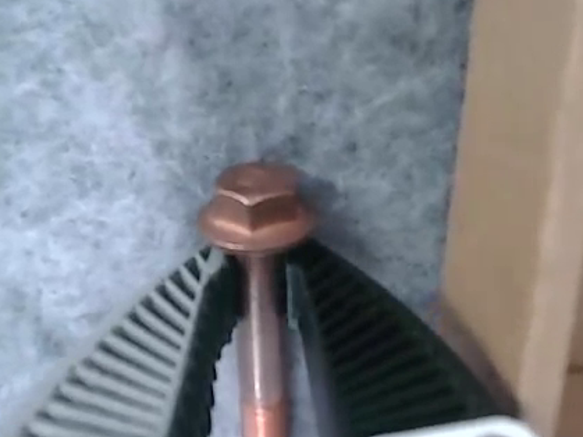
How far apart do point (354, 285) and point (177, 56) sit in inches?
1.92

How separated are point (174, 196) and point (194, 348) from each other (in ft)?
0.10

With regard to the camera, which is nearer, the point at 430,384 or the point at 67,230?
the point at 430,384

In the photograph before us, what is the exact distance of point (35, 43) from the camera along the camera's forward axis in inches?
4.05

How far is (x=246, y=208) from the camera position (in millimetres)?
103

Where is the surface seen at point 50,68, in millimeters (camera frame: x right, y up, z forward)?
(-40, 25, 105)

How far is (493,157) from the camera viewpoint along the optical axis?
0.09 m

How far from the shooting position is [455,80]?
0.11 metres

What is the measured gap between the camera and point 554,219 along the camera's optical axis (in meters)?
0.07

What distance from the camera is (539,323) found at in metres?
0.08

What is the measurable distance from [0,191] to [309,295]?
58 millimetres

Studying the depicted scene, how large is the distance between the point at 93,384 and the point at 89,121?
4.5cm

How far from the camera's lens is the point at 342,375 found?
0.298 feet

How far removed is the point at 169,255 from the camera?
0.12 meters

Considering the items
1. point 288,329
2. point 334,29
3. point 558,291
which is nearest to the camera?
point 558,291

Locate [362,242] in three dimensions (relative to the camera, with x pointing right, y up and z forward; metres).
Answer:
(0.013, -0.005, 0.119)

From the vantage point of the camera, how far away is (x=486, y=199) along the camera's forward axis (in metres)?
0.09

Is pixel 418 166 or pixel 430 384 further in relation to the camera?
pixel 418 166

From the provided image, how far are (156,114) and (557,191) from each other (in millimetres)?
67

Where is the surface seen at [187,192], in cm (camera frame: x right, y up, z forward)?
(-1.9, 0.5, 11.4)

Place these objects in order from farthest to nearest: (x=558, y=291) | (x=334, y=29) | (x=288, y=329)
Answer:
(x=288, y=329) > (x=334, y=29) > (x=558, y=291)

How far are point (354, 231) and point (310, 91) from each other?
1.11 inches

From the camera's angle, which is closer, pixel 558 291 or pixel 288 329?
pixel 558 291
